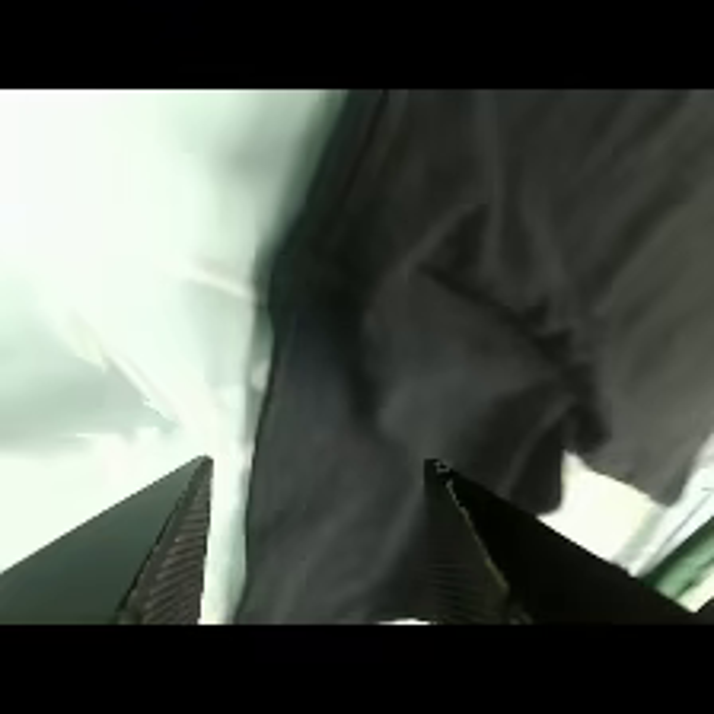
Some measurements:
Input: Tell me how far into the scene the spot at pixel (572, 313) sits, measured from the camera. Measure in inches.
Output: Its depth is about 11.4in.
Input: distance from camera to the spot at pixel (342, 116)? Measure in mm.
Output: I'd estimate 151mm.
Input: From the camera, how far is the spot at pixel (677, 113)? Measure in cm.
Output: About 24.9cm.
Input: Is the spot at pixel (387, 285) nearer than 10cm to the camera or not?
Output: No
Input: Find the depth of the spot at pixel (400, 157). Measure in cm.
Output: The spot at pixel (400, 157) sits about 17.0cm away.
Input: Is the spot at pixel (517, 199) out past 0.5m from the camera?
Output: No
